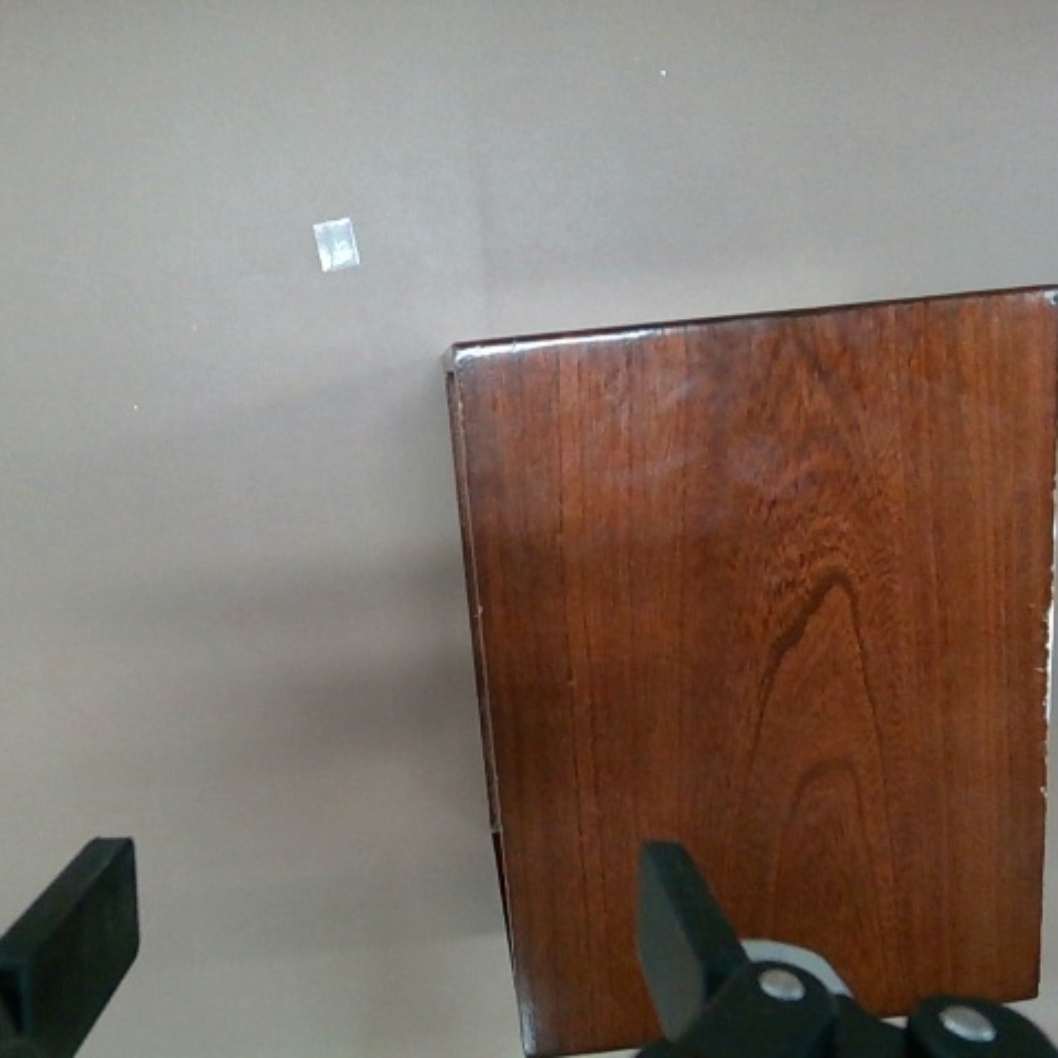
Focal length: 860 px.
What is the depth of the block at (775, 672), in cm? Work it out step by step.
Real size ~ 25.8 cm
Endpoints: (478, 702), (1049, 646)
Size in the image = sqrt((1049 - 478)**2 + (702 - 646)**2) = 574 px
Depth = focal length * real size / size in the image = 860 * 25.8 / 574 = 38.7 cm
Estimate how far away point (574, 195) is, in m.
0.538
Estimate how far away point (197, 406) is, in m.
0.554
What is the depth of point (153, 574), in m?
0.573
